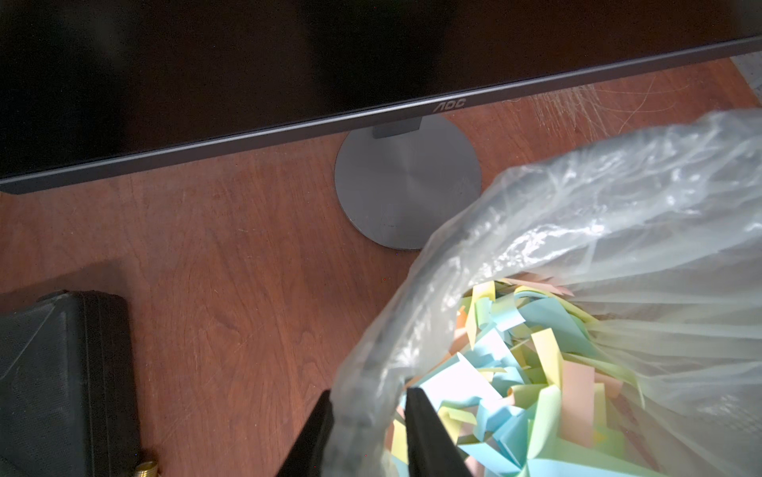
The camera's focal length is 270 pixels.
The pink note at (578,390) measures 20 mm across.
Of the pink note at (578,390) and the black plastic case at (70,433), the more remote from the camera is the black plastic case.
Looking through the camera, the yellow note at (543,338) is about 173 mm away.
